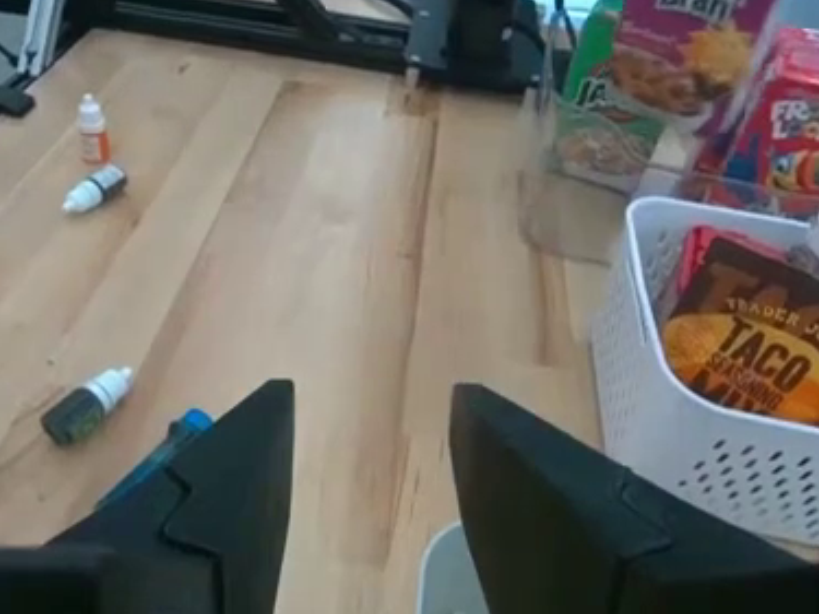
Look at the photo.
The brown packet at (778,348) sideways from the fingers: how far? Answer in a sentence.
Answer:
Laterally, the brown packet at (778,348) lies away from the gripper tips by 7 in right.
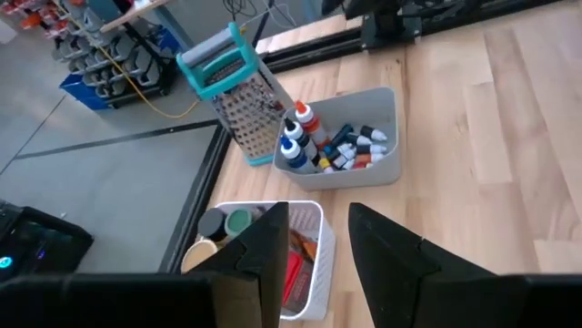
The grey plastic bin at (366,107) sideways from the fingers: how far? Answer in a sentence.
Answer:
Laterally, the grey plastic bin at (366,107) lies away from the gripper tips by 4 in right.
